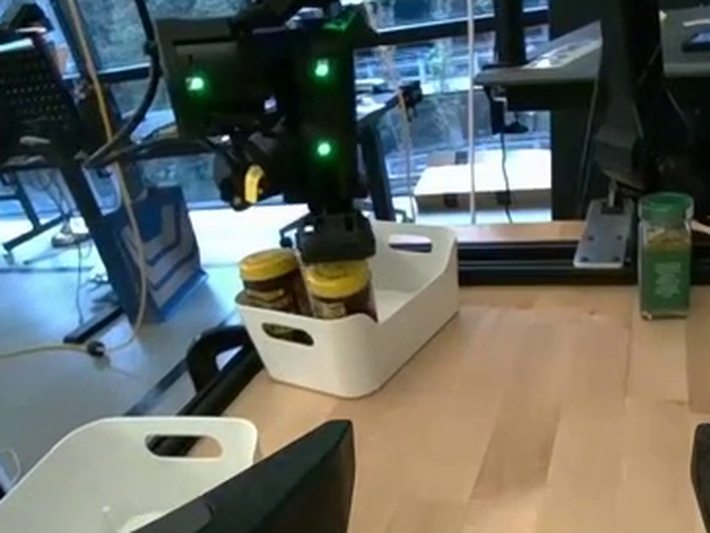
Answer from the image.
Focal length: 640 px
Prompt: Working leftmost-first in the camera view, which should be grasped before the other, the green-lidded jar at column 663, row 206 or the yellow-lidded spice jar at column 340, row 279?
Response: The yellow-lidded spice jar.

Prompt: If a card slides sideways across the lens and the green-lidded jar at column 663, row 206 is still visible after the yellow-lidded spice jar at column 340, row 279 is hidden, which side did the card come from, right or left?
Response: Left.

